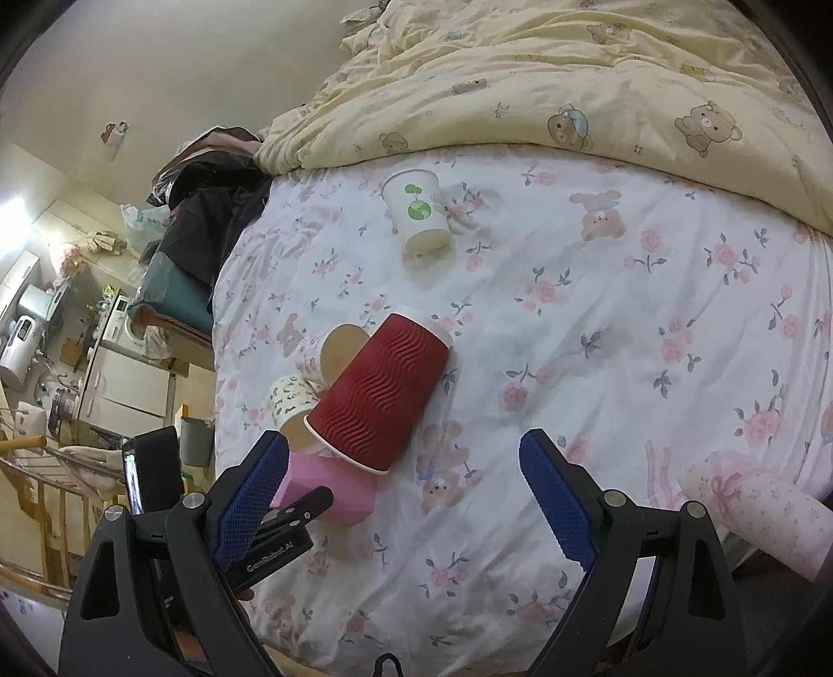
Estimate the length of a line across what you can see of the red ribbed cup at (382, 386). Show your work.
Physical span: about 7.2 cm
Edges: (352, 361), (420, 416)
Apparent span = sqrt((420 - 352)^2 + (416 - 361)^2) = 87 px
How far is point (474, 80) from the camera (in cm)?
32.4
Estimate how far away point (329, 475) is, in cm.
24.9
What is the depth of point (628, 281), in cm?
20.2
